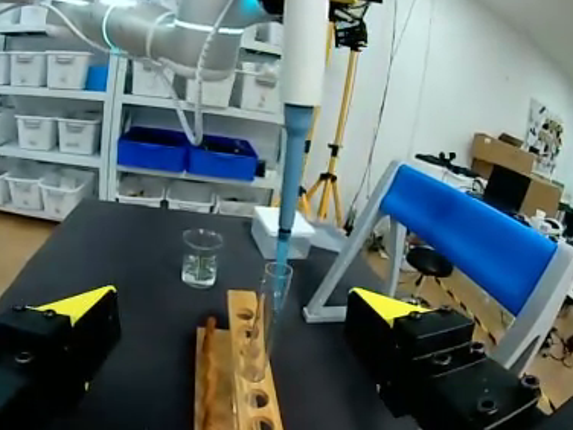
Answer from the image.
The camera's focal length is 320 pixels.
Question: How far is the pipette at <304, 23> from where the picture was taken?
[A] 23.8 cm
[B] 8.6 cm
[C] 14.3 cm
[D] 39.4 cm
Answer: [C]

Question: Find the distance between point <291, 403> and the camera.
[A] 10.3 cm
[B] 15.4 cm
[C] 33.9 cm
[D] 22.8 cm
Answer: [C]

Question: Give the depth of point <380, 49> relative to the camera.
[A] 2027.0 cm
[B] 238.1 cm
[C] 486.1 cm
[D] 992.7 cm
Answer: [B]

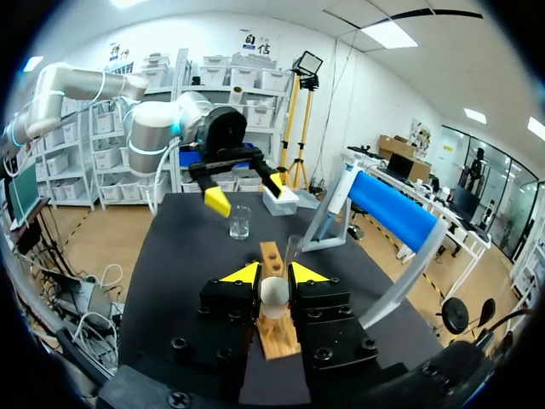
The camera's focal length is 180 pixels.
Question: How far is point <194, 204> from where the picture was taken?
[A] 31.5 cm
[B] 66.3 cm
Answer: [B]

Question: Find the distance between point <335, 86> and the camera.
[A] 224.3 cm
[B] 414.0 cm
Answer: [A]

Question: Give the depth of point <178, 95> relative to the camera.
[A] 265.2 cm
[B] 35.5 cm
[C] 135.7 cm
[D] 69.4 cm
Answer: [C]

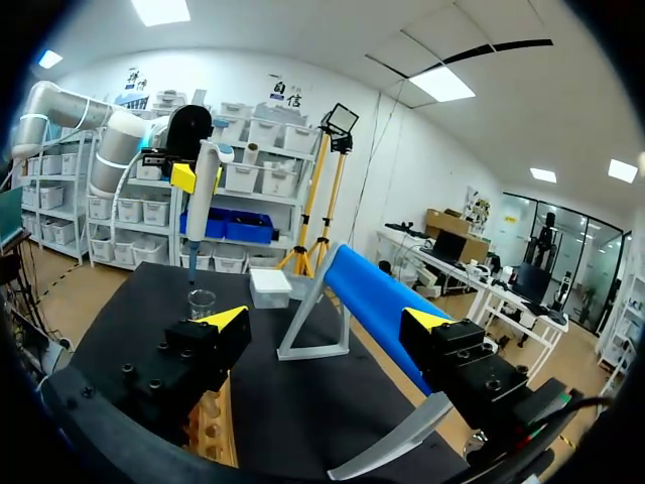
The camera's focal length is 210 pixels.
Question: How far is the white box at <269, 286> from where the picture was taken?
[A] 16.4 cm
[B] 8.9 cm
[C] 30.3 cm
[D] 56.1 cm
Answer: [D]

Question: Find the distance between point <150, 255> and the camera.
[A] 359.1 cm
[B] 226.0 cm
[C] 142.2 cm
[D] 570.7 cm
Answer: [C]

Question: Give the depth of point <373, 239> relative to the camera.
[A] 424.5 cm
[B] 202.1 cm
[C] 292.9 cm
Answer: [C]

